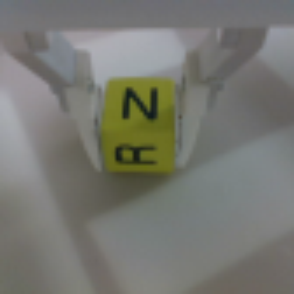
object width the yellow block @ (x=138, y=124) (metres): 0.031
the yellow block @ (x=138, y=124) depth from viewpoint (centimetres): 16.4
